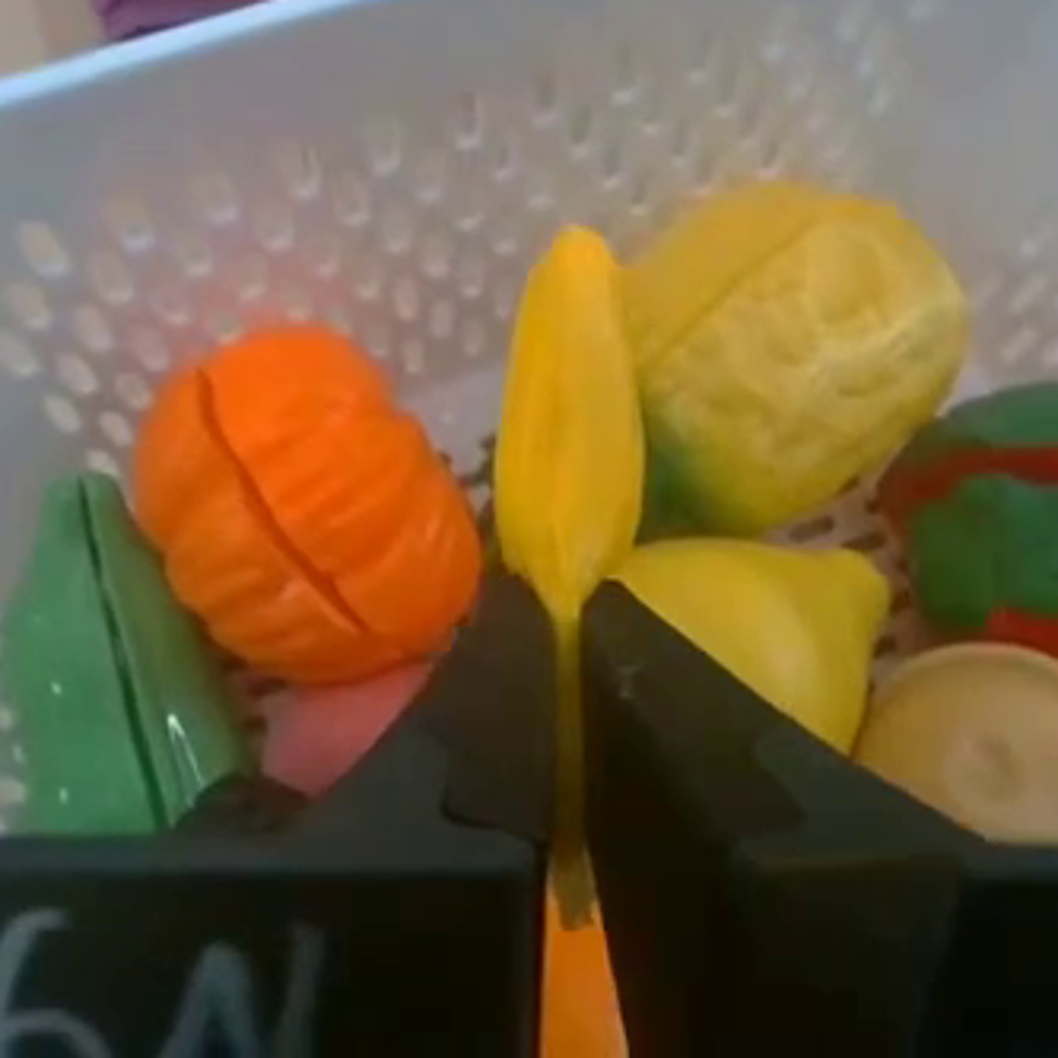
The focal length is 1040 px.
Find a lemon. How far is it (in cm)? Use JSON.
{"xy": [786, 344], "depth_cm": 14.0}
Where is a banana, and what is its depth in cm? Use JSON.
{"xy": [567, 420], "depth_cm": 11.0}
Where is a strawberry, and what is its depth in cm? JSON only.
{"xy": [1056, 563], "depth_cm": 13.5}
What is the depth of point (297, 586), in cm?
12.7
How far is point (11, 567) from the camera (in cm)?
15.5
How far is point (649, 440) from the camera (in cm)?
14.8
